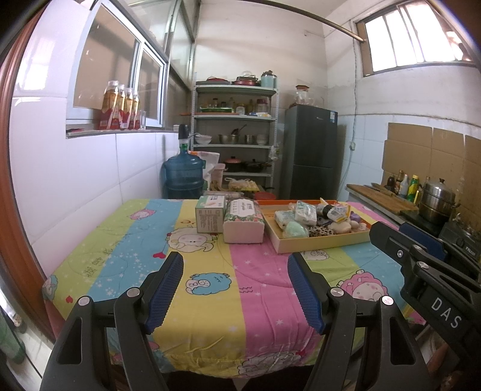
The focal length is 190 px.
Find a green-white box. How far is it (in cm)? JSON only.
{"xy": [210, 214], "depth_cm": 41.9}
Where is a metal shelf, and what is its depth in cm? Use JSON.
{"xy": [235, 146], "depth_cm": 213.6}
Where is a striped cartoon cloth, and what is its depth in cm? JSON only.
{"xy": [207, 289], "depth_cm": 27.2}
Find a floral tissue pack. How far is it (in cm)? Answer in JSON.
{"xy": [243, 221], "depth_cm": 37.9}
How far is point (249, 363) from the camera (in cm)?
21.9
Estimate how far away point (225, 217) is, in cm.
40.9
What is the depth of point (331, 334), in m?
0.052
